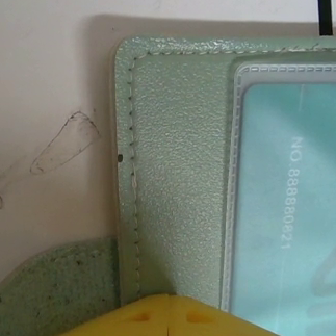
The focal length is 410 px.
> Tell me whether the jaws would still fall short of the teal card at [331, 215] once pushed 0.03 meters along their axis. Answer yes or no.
no
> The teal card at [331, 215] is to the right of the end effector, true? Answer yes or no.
yes
